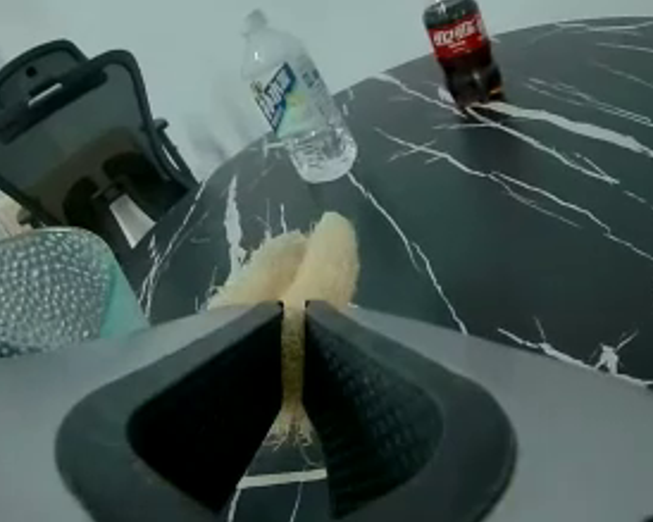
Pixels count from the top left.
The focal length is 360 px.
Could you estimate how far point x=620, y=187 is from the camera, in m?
0.21 m.
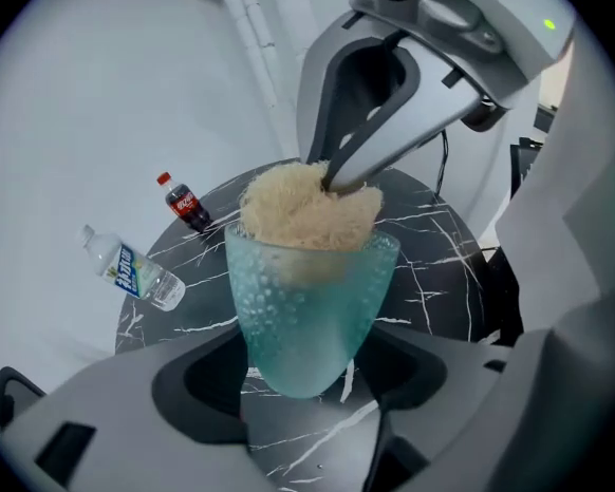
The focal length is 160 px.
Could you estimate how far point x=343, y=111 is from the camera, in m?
0.08 m.
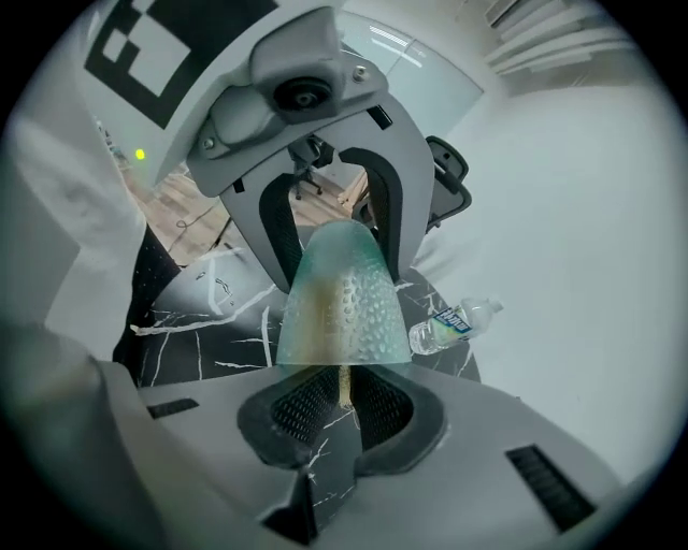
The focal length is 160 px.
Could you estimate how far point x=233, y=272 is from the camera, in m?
0.24 m.
